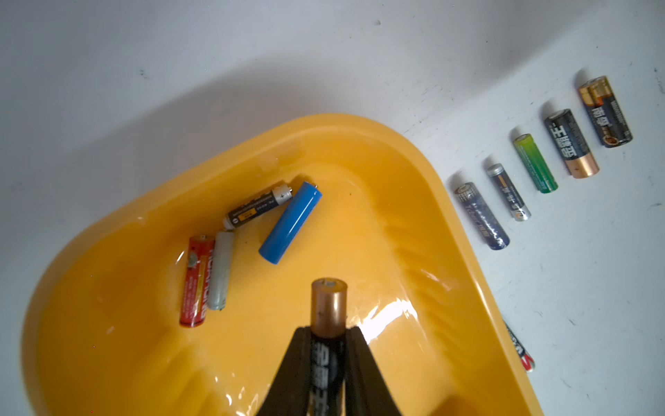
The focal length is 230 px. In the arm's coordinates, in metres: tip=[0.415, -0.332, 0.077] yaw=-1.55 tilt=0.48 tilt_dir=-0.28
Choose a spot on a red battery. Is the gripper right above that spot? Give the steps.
Red battery: at (196, 280)
Spot straight below the gripper: (330, 336)
Error right in the image ≈ -0.070 m
Error up in the image ≈ 0.010 m
Image right, in the arm's axes = (cos(yaw), sin(yaw)) = (cos(-1.55), sin(-1.55)) = (0.021, -1.000)
Image up, in the arm's axes = (-sin(yaw), cos(yaw)) = (1.000, 0.021)
Move = error right × image right + error up × image up = -0.070 × (0.021, -1.000) + 0.010 × (1.000, 0.021) = (0.009, 0.070) m
New position = tip + move = (0.415, -0.332) + (0.009, 0.070) = (0.424, -0.262) m
Length of the move = √(0.009² + 0.070²) = 0.071 m
Lined up (within 0.02 m)? 0.071 ≥ 0.02, so no
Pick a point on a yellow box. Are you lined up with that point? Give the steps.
Yellow box: at (431, 208)
Spot straight below the gripper: (330, 336)
Error right in the image ≈ 0.050 m
Error up in the image ≈ 0.048 m
Image right, in the arm's axes = (cos(yaw), sin(yaw)) = (cos(-1.55), sin(-1.55)) = (0.021, -1.000)
Image up, in the arm's axes = (-sin(yaw), cos(yaw)) = (1.000, 0.021)
Move = error right × image right + error up × image up = 0.050 × (0.021, -1.000) + 0.048 × (1.000, 0.021) = (0.049, -0.049) m
New position = tip + move = (0.415, -0.332) + (0.049, -0.049) = (0.464, -0.381) m
Length of the move = √(0.049² + (-0.049)²) = 0.069 m
Lined up (within 0.02 m)? 0.069 ≥ 0.02, so no
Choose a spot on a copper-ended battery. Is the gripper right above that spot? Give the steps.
Copper-ended battery: at (328, 302)
Spot straight below the gripper: (330, 336)
Error right in the image ≈ -0.003 m
Error up in the image ≈ 0.019 m
Image right, in the arm's axes = (cos(yaw), sin(yaw)) = (cos(-1.55), sin(-1.55)) = (0.021, -1.000)
Image up, in the arm's axes = (-sin(yaw), cos(yaw)) = (1.000, 0.021)
Move = error right × image right + error up × image up = -0.003 × (0.021, -1.000) + 0.019 × (1.000, 0.021) = (0.019, 0.003) m
New position = tip + move = (0.415, -0.332) + (0.019, 0.003) = (0.434, -0.329) m
Length of the move = √(0.019² + 0.003²) = 0.019 m
Lined up (within 0.02 m)? 0.019 < 0.02, so yes
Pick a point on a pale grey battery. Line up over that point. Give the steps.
Pale grey battery: at (220, 269)
Spot straight below the gripper: (330, 336)
Error right in the image ≈ -0.058 m
Error up in the image ≈ 0.014 m
Image right, in the arm's axes = (cos(yaw), sin(yaw)) = (cos(-1.55), sin(-1.55)) = (0.021, -1.000)
Image up, in the arm's axes = (-sin(yaw), cos(yaw)) = (1.000, 0.021)
Move = error right × image right + error up × image up = -0.058 × (0.021, -1.000) + 0.014 × (1.000, 0.021) = (0.013, 0.058) m
New position = tip + move = (0.415, -0.332) + (0.013, 0.058) = (0.428, -0.274) m
Length of the move = √(0.013² + 0.058²) = 0.059 m
Lined up to begin with (within 0.02 m)? 0.059 ≥ 0.02, so no
